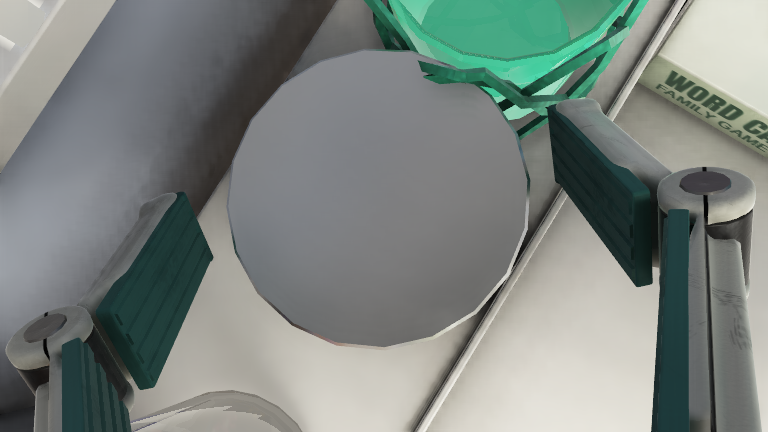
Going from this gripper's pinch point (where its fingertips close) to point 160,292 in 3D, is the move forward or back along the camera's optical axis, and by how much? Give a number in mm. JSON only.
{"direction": "back", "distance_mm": 20}

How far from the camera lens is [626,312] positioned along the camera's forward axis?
0.874ft

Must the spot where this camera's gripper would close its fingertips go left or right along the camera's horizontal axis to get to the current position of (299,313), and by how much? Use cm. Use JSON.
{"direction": "left", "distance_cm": 2.1}

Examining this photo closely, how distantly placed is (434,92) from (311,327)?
79 mm

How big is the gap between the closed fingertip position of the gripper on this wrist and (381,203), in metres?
0.008

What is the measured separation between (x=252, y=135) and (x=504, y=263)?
8.6cm

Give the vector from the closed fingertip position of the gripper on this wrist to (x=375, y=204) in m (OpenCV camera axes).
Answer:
(0.001, 0.001, 0.008)

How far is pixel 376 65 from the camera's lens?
186mm

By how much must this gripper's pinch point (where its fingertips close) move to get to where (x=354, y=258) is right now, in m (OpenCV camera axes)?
(-0.005, 0.017, 0.006)

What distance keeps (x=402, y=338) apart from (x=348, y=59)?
86 millimetres

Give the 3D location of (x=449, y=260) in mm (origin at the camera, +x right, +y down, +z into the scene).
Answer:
(19, 13, 176)

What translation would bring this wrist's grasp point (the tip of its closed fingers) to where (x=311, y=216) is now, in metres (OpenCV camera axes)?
(-0.018, 0.004, 0.010)

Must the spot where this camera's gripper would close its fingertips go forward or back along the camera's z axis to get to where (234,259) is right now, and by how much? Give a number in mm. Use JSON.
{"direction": "forward", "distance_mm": 81}

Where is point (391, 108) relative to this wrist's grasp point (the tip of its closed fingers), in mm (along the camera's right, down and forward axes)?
(6, -29, 12)

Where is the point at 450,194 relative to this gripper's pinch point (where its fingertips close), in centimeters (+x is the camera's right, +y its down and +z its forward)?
(2.3, -0.2, 0.6)

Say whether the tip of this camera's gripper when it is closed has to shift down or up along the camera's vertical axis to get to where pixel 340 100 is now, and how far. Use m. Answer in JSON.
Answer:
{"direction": "up", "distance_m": 0.031}

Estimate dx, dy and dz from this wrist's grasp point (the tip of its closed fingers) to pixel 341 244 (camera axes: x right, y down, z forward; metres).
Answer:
(-0.009, 0.012, 0.007)

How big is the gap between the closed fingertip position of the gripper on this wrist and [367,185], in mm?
11

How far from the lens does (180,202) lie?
0.579 feet

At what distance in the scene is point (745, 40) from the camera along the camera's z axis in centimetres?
24.5
